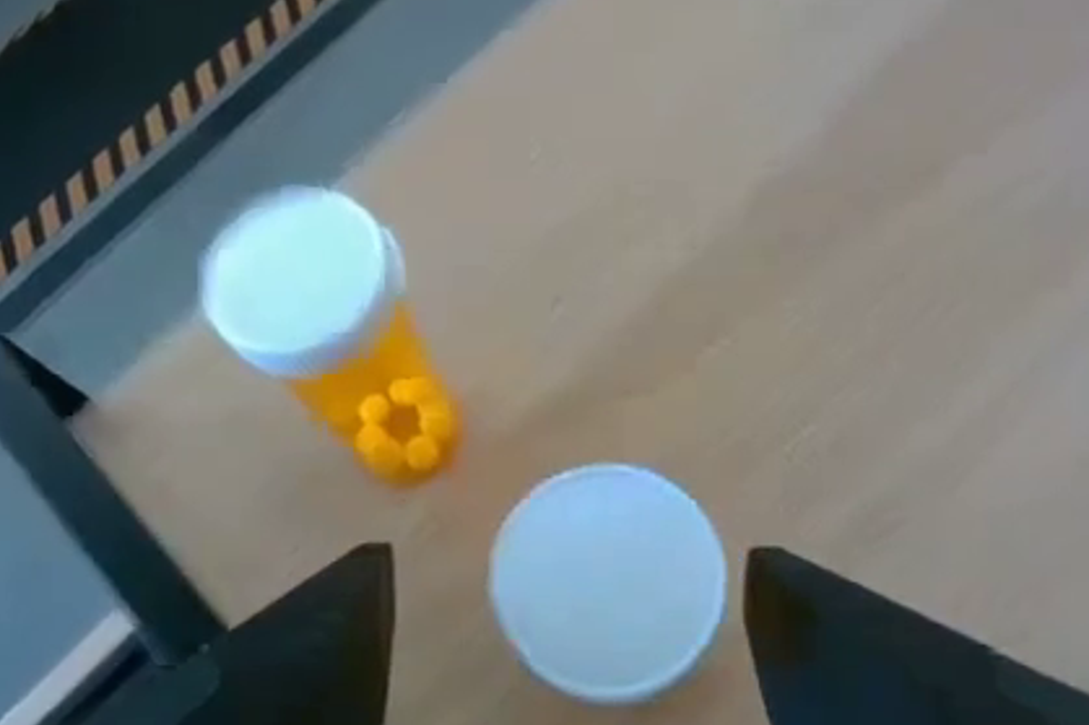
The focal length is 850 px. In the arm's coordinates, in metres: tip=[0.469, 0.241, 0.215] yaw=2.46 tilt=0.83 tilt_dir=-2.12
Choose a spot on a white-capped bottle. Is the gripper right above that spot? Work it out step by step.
White-capped bottle: at (606, 578)
Going straight down, the gripper lands at: (573, 580)
Error right in the picture ~ 0.004 m
Error up in the picture ~ -0.005 m
Picture right, in the arm's axes = (cos(yaw), sin(yaw)) = (cos(2.46), sin(2.46)) = (-0.777, 0.630)
Picture up, in the arm's axes = (-sin(yaw), cos(yaw)) = (-0.630, -0.777)
Move = error right * picture right + error up * picture up = 0.004 * (-0.777, 0.630) + (-0.005) * (-0.630, -0.777) = (0.000, 0.006) m
New position = tip + move = (0.469, 0.241) + (0.000, 0.006) = (0.469, 0.247) m
Length of the move = sqrt(0.000**2 + 0.006**2) = 0.006 m
Lined up (within 0.02 m)? 0.006 < 0.02, so yes
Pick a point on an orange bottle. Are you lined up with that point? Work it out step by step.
Orange bottle: at (328, 323)
Going straight down, the gripper lands at: (573, 580)
Error right in the picture ~ -0.028 m
Error up in the picture ~ 0.029 m
Picture right, in the arm's axes = (cos(yaw), sin(yaw)) = (cos(2.46), sin(2.46)) = (-0.777, 0.630)
Picture up, in the arm's axes = (-sin(yaw), cos(yaw)) = (-0.630, -0.777)
Move = error right * picture right + error up * picture up = -0.028 * (-0.777, 0.630) + 0.029 * (-0.630, -0.777) = (0.003, -0.040) m
New position = tip + move = (0.469, 0.241) + (0.003, -0.040) = (0.472, 0.201) m
Length of the move = sqrt(0.003**2 + (-0.040)**2) = 0.040 m
Lined up (within 0.02 m)? 0.040 >= 0.02, so no
